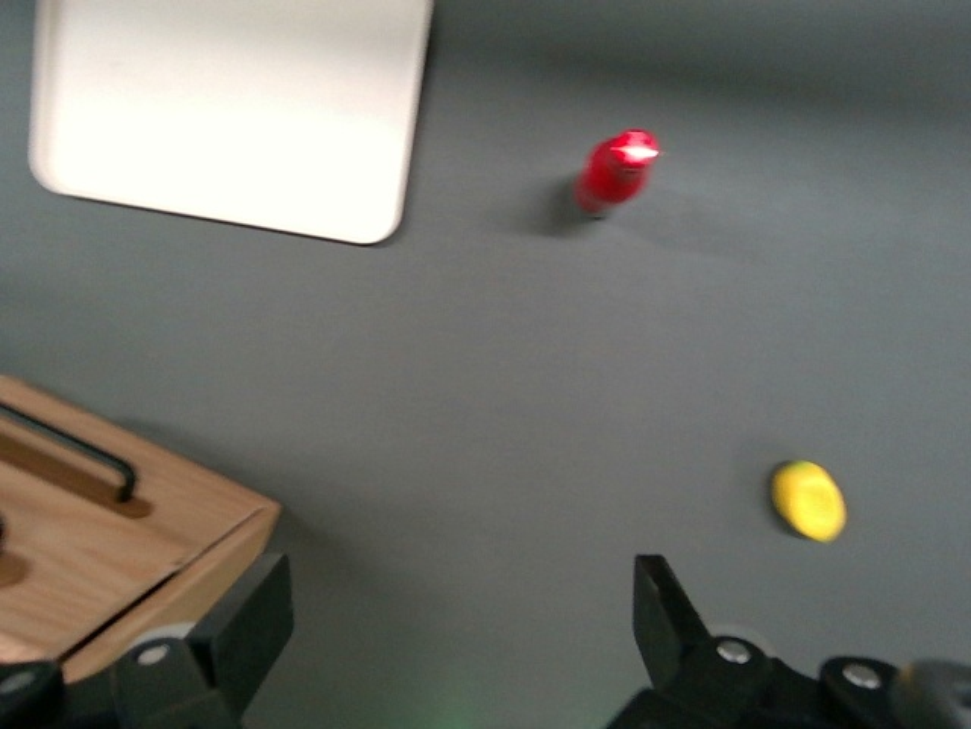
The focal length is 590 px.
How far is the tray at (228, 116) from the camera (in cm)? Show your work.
True span ≈ 39.2 cm
Opposite edges: (30, 102), (415, 124)
Apparent span = √((415 − 30)² + (124 − 102)²) = 386 px
Distance = focal length × true span ÷ apparent span = 590 × 39.2 ÷ 386 = 59.9 cm
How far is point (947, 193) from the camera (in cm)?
57.8
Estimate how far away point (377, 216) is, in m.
0.594
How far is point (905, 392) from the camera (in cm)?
60.2
